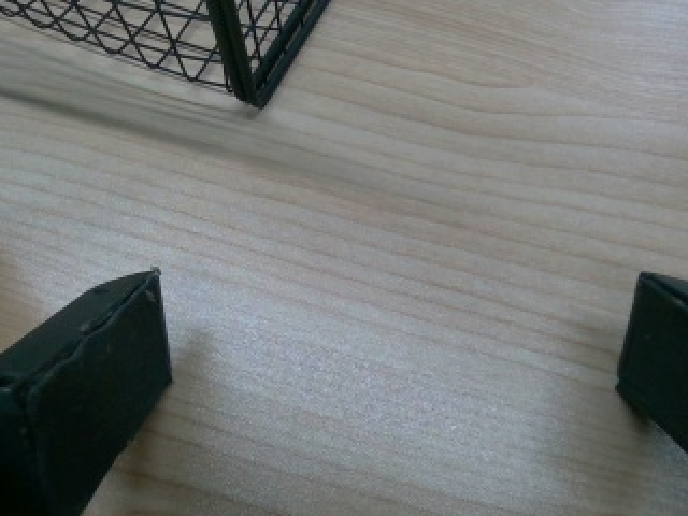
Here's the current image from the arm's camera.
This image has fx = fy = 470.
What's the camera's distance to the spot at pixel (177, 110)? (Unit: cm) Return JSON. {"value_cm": 13.0}
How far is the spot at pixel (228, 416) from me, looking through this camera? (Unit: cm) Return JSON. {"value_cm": 9.3}
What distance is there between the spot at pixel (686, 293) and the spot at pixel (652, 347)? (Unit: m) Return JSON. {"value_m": 0.011}
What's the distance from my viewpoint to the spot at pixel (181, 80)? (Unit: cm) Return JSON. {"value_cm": 13.5}
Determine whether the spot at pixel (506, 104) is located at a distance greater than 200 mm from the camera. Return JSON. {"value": false}
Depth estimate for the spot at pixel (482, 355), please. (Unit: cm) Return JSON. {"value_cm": 9.7}
